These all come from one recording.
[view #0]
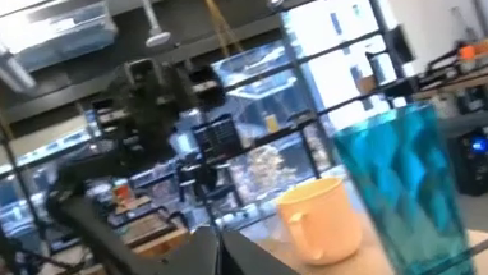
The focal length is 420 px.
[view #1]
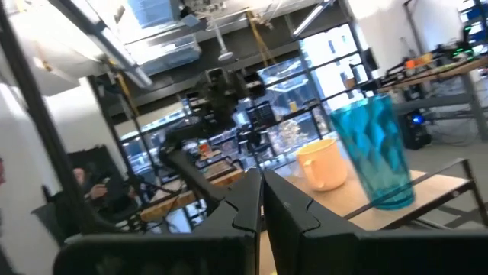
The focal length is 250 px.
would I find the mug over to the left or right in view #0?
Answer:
right
